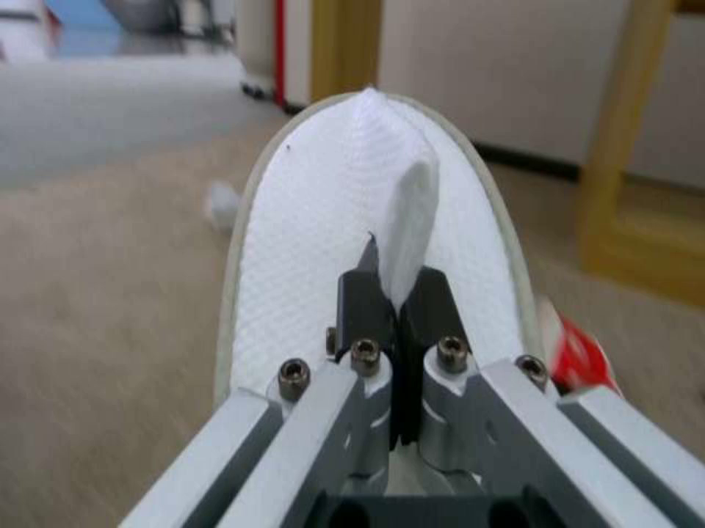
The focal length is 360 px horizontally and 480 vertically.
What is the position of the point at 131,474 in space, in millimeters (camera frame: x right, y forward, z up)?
(-223, 352, -159)

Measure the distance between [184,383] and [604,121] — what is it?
3.161 feet

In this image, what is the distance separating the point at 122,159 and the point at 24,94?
40.10 inches

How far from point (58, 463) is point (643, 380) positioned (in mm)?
731

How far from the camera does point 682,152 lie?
1.090m

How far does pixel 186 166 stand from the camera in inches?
41.69

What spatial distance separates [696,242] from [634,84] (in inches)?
9.79

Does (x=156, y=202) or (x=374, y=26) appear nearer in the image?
(x=156, y=202)

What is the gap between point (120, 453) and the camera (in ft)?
1.206

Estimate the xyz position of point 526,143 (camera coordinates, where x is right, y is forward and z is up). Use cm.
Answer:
(63.1, 128.8, 33.4)

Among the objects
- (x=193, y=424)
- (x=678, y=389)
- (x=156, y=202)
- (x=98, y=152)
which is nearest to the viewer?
(x=193, y=424)

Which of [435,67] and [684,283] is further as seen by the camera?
[435,67]

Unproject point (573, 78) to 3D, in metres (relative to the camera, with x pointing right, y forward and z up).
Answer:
(0.741, 1.183, 0.472)

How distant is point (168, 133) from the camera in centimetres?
133.3

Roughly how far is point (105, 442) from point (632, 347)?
0.732 meters

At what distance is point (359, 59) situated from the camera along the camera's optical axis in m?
1.068

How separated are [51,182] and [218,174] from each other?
40.5 centimetres

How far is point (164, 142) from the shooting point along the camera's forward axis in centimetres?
124.5

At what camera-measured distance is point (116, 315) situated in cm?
52.9

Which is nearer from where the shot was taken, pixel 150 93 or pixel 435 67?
pixel 435 67

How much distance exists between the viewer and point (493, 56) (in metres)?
1.273

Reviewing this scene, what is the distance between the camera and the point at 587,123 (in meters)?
1.192

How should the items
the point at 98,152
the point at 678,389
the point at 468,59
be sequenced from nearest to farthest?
the point at 678,389, the point at 98,152, the point at 468,59
